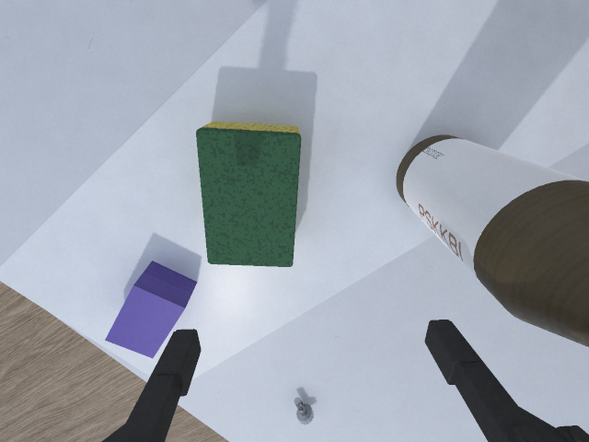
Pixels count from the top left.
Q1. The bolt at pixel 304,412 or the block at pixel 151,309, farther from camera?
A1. bolt

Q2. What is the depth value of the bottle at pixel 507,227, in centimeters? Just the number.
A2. 10.9

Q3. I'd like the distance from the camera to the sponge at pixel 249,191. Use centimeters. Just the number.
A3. 18.0

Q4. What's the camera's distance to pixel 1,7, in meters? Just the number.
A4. 0.166

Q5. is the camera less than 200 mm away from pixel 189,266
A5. No.

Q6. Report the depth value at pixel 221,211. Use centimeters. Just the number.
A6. 18.6

